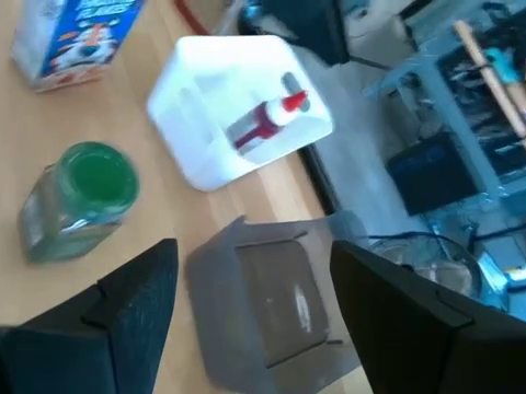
<question>How far are the tips of the gripper jaws from the red-capped bottle near (x=262, y=120), in cm? Round it. Answer in JSON.</question>
<answer>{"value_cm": 26}</answer>
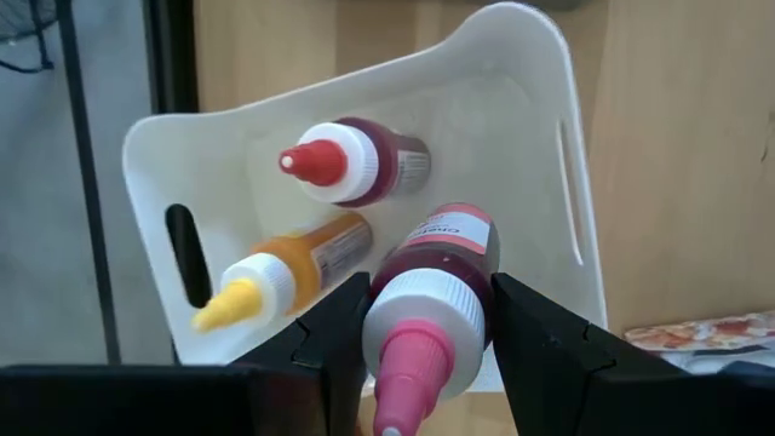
<question>How far are the tips of the gripper jaws from the white collar near (x=423, y=317), in cm? Round it. Answer in JSON.</question>
<answer>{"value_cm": 3}</answer>
